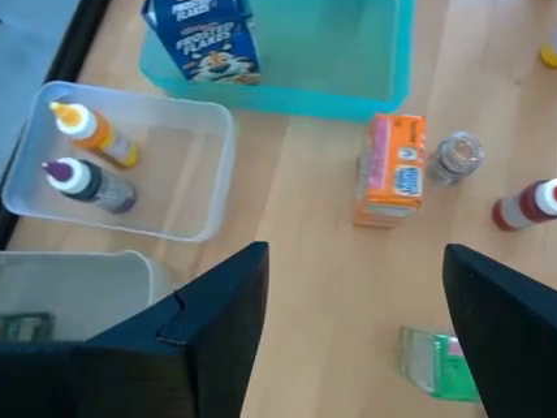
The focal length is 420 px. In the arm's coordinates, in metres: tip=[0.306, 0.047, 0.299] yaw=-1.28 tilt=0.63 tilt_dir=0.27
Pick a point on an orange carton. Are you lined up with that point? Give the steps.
Orange carton: pixel (392, 159)
Spot straight below the gripper: (325, 298)
Gap right in the image ≈ 0.047 m
Gap up in the image ≈ 0.094 m
Image right, in the arm's axes = (cos(yaw), sin(yaw)) = (cos(-1.28), sin(-1.28)) = (0.287, -0.958)
Image up, in the arm's axes = (-sin(yaw), cos(yaw)) = (0.958, 0.287)
Move = gap right × image right + gap up × image up = 0.047 × (0.287, -0.958) + 0.094 × (0.958, 0.287) = (0.104, -0.018) m
New position = tip + move = (0.306, 0.047) + (0.104, -0.018) = (0.410, 0.029) m
Distance to move = √(0.104² + (-0.018)²) = 0.106 m
Lined up (within 0.02 m)? 0.106 ≥ 0.02, so no
